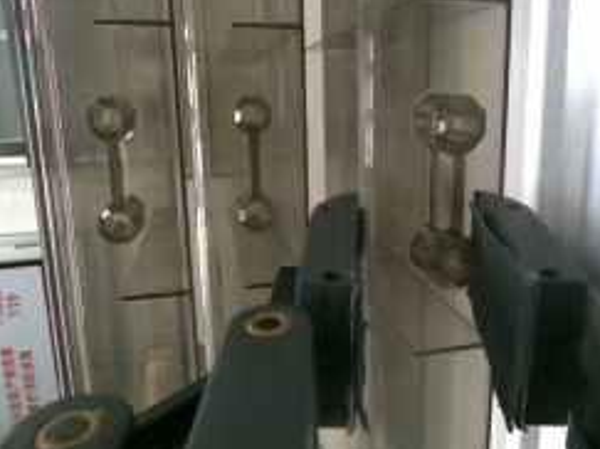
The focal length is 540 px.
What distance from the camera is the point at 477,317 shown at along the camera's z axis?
9.0 centimetres

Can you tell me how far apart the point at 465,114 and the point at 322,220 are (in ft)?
0.10

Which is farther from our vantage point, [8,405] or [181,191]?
[8,405]

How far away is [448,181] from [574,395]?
3.9 centimetres

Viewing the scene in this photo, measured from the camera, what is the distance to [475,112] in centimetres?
8.2

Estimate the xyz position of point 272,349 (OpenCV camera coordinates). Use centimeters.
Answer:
(-0.3, 1.5, 6.5)

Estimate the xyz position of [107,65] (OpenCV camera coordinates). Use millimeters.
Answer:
(-47, -39, 136)

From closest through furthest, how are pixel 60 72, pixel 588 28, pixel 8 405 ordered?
1. pixel 588 28
2. pixel 60 72
3. pixel 8 405

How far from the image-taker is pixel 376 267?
10.1 cm

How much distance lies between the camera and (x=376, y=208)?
9.9 centimetres

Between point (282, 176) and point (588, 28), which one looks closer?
point (588, 28)

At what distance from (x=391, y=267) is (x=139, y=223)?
0.07 m

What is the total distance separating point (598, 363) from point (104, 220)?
114mm

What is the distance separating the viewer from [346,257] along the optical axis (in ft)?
0.26

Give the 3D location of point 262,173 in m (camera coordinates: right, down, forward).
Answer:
(-0.009, -0.013, 0.139)

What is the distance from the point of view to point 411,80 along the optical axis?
9.7cm

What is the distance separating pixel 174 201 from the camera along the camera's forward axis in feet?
0.48

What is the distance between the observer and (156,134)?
14.0cm

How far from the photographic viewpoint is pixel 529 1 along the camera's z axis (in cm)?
9.0

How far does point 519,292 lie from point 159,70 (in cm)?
10.5

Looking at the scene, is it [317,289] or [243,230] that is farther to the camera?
[243,230]

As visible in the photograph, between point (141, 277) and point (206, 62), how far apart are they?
0.194 ft

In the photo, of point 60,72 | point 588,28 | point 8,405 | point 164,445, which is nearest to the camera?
point 164,445
